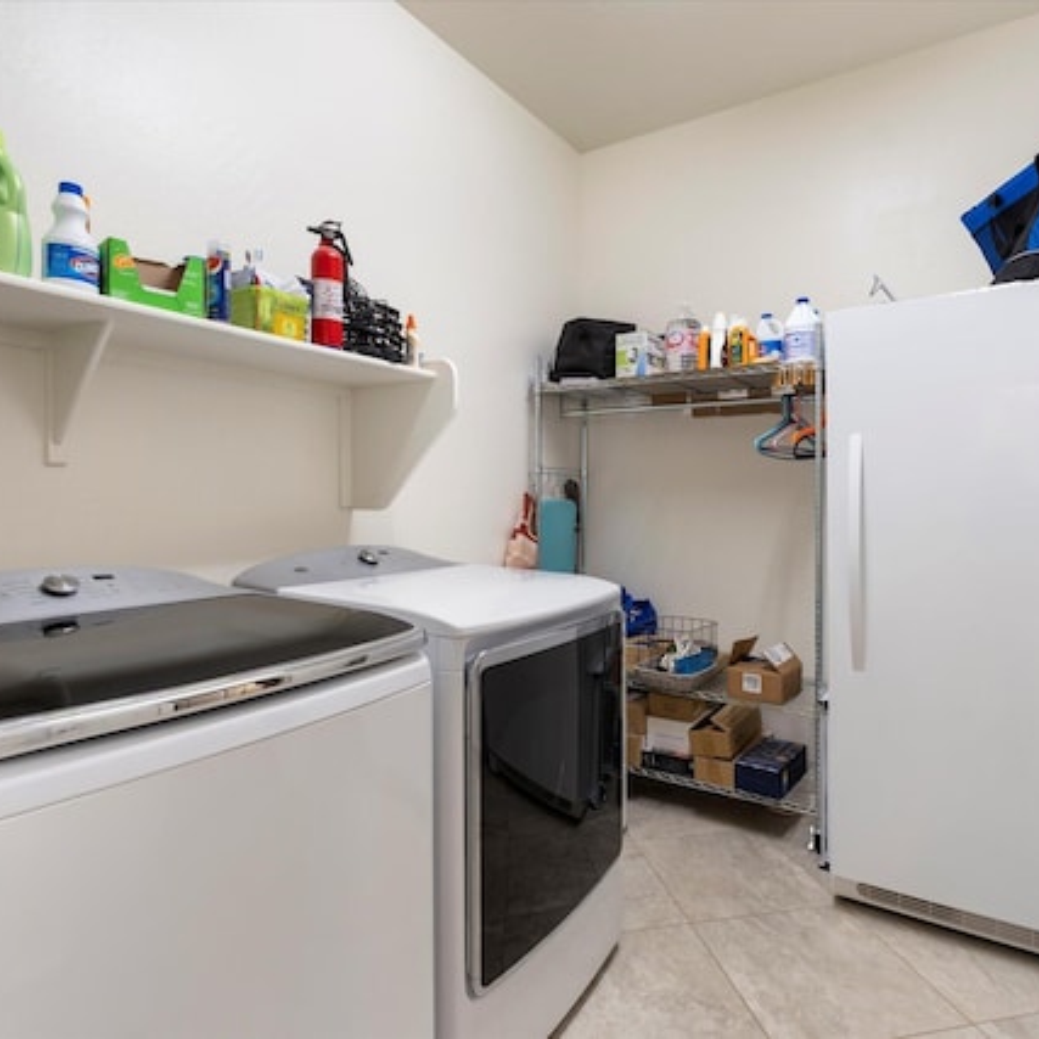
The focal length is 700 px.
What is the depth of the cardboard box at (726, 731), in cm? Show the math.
Opposite edges: (693, 757), (758, 708)
Real span ≈ 29.2 cm
Span in the image = √((758 - 693)² + (757 - 708)²) = 81 px
Depth = focal length × real span / span in the image = 700 × 29.2 / 81 = 252.3 cm
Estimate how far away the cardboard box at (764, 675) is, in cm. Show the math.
Opposite edges: (725, 671), (802, 671)
Real span ≈ 26.4 cm
Span in the image = 802 - 725 = 77 px
Depth = focal length × real span / span in the image = 700 × 26.4 / 77 = 240.0 cm
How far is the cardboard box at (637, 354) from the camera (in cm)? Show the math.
Opposite edges: (614, 354), (665, 354)
Real span ≈ 19.1 cm
Span in the image = 665 - 614 = 51 px
Depth = focal length × real span / span in the image = 700 × 19.1 / 51 = 262.2 cm
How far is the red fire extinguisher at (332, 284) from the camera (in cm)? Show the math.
Opposite edges: (330, 220), (330, 347)
Real span ≈ 28.4 cm
Span in the image = 347 - 220 = 127 px
Depth = focal length × real span / span in the image = 700 × 28.4 / 127 = 156.5 cm
